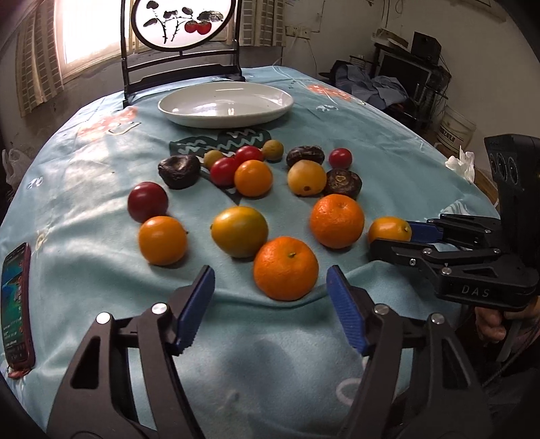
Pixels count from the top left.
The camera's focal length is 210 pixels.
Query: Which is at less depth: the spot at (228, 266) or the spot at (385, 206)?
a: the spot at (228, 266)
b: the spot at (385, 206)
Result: a
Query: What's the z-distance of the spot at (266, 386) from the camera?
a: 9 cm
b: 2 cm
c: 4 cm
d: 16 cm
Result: a
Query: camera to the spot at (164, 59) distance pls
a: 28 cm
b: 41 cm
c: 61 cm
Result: b
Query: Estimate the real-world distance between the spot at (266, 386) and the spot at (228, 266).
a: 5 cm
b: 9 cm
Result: b
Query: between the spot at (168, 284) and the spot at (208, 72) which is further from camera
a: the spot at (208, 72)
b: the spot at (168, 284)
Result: a
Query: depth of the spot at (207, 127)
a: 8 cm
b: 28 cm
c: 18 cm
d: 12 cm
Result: b
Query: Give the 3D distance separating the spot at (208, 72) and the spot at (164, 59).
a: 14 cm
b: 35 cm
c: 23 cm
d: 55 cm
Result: a
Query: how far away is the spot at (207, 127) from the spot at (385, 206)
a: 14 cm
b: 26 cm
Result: b
